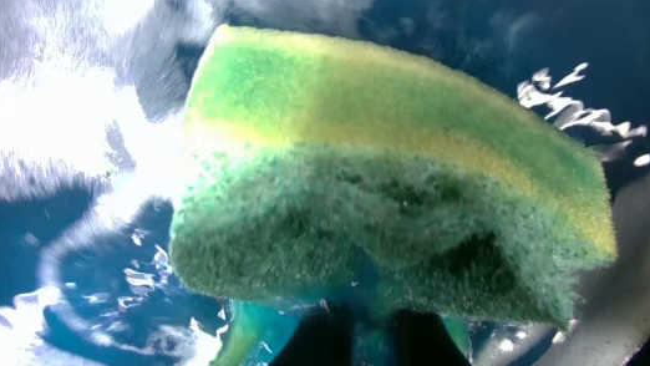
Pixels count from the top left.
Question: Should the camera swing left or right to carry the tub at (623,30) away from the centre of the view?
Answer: Left.

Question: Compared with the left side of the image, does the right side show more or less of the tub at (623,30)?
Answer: More.

